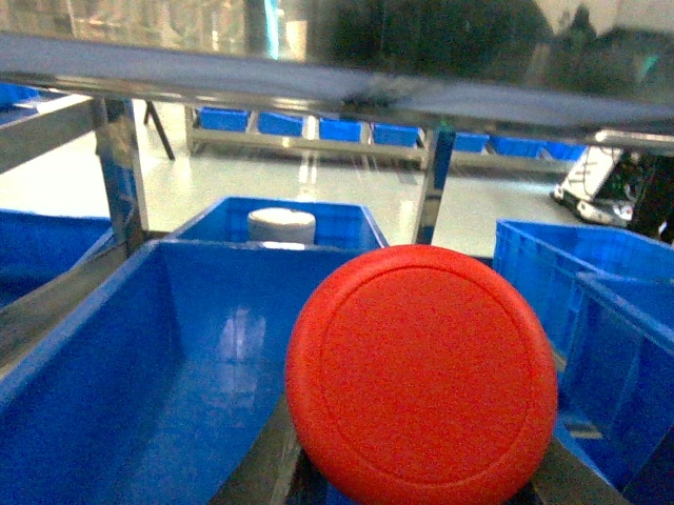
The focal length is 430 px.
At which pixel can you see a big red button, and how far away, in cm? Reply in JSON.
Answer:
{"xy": [421, 374], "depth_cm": 6.3}

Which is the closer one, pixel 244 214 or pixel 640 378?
pixel 640 378

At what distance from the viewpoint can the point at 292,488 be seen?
6.0 centimetres

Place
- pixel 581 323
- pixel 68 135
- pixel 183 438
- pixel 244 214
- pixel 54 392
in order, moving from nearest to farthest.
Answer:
pixel 54 392
pixel 183 438
pixel 581 323
pixel 68 135
pixel 244 214

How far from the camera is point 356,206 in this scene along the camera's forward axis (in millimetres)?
990

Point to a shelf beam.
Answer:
(315,89)

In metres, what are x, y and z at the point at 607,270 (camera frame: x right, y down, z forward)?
(0.656, 0.018, 1.066)

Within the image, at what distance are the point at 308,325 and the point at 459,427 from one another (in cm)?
2.7

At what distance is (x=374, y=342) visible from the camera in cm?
6.3

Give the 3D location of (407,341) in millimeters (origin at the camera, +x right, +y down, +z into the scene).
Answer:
(9, 12, 64)

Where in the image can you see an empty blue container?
(137, 346)

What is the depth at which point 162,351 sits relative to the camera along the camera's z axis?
530 mm

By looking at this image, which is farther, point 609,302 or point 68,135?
point 68,135

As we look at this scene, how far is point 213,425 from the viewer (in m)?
0.483

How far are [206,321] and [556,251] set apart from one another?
0.603 m

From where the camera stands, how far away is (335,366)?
0.206 feet

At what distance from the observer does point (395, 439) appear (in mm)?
61

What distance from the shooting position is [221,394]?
0.532 m

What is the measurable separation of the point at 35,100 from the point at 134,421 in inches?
24.14

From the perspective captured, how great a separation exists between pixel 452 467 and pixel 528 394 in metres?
0.016
